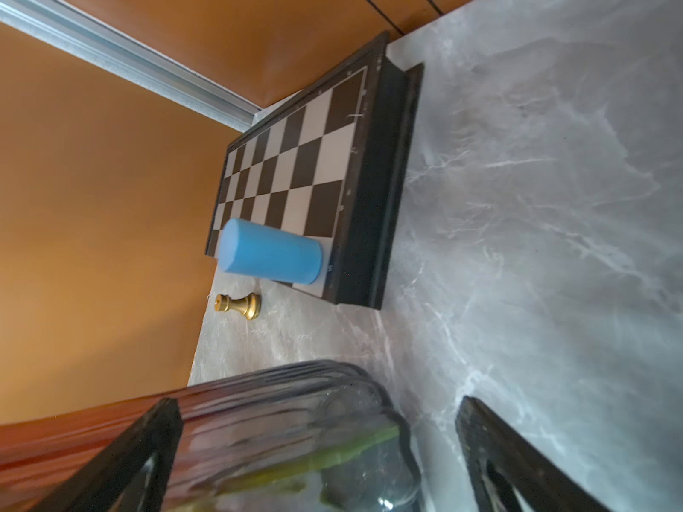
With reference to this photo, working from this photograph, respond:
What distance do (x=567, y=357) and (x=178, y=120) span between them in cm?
55.5

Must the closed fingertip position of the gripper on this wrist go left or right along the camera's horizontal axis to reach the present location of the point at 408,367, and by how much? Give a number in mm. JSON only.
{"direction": "right", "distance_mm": 44}

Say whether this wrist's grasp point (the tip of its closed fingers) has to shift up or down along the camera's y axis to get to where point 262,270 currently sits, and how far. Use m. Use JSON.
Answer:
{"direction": "up", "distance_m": 0.041}

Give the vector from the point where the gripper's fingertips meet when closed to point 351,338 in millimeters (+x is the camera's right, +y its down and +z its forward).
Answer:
(14, 5, 108)

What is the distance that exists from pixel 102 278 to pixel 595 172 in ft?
1.89

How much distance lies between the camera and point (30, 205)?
367 mm

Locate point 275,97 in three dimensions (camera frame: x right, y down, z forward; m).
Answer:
(-0.103, -0.229, 0.432)

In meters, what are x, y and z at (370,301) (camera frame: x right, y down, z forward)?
(0.018, 0.027, 0.189)

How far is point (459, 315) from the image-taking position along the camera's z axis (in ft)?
0.49

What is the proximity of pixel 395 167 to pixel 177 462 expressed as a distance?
182 mm

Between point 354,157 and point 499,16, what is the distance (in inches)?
4.11

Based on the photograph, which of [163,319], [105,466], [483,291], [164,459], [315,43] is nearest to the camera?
[105,466]

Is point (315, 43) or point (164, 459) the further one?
point (315, 43)

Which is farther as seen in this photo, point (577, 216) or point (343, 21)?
point (343, 21)

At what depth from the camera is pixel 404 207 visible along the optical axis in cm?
19.0

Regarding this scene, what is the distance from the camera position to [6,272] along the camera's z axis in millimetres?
364

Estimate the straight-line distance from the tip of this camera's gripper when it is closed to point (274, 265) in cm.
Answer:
8.8

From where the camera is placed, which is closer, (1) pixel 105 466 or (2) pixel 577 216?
(1) pixel 105 466

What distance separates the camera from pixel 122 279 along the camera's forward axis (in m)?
0.44

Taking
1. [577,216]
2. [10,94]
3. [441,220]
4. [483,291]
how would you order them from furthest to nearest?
[10,94]
[441,220]
[483,291]
[577,216]

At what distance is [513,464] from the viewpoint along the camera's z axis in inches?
2.92

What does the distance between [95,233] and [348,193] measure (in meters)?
0.46

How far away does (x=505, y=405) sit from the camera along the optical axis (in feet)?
0.42

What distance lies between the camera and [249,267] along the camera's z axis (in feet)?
0.52

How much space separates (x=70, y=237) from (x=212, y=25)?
354 millimetres

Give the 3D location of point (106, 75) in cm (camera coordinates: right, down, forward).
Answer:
(-35.0, -25.1, 39.3)

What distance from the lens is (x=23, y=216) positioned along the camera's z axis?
365 mm
